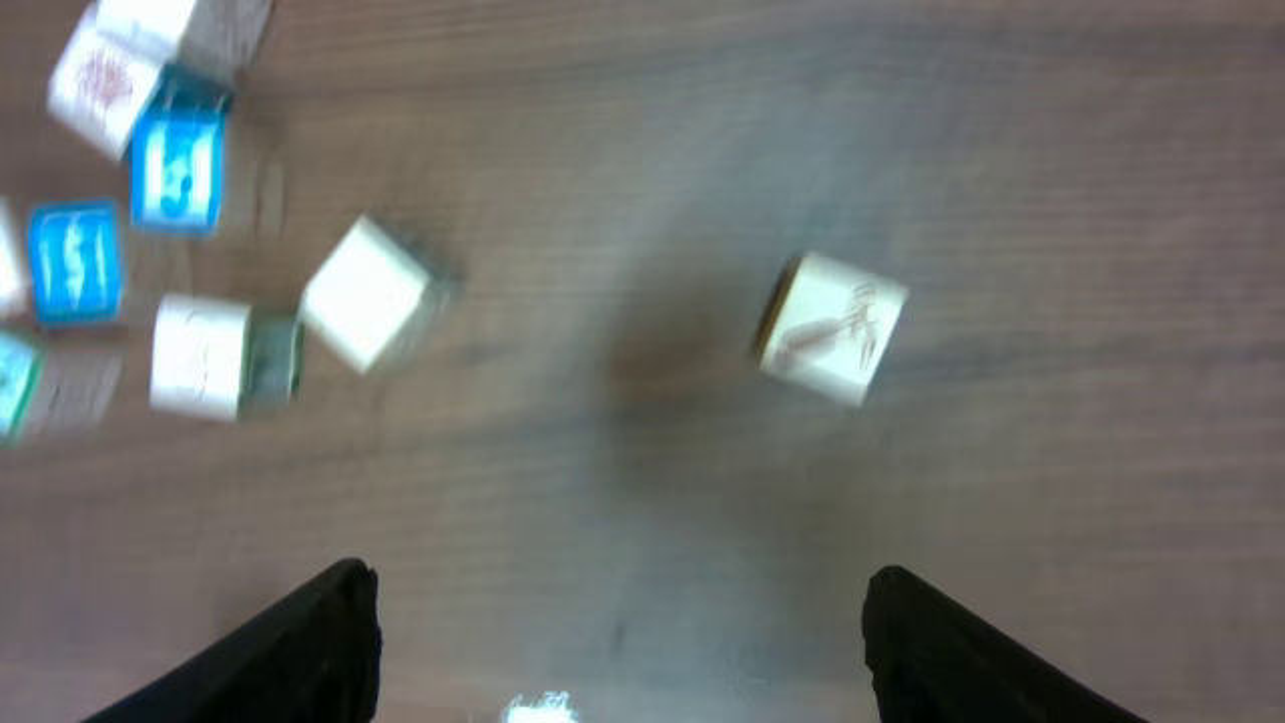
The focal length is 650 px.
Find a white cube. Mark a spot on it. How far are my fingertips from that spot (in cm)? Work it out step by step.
Where the fingertips would meet: at (635, 598), depth ~ 9.5 cm
White cube: at (836, 308), depth ~ 17.9 cm
Forward = object depth - fingertip depth = 17.9 - 9.5 = 8.4 cm
Right of the fingertips ~ 5.5 cm
Down from the fingertips ~ -4.9 cm
Straight-line distance = sqrt(forward**2 + right**2 + down**2) = sqrt(8.4**2 + 5.5**2 + (-4.9)**2) = 11.2 cm
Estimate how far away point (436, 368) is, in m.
0.23
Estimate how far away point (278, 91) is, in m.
0.22
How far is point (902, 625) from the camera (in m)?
0.09
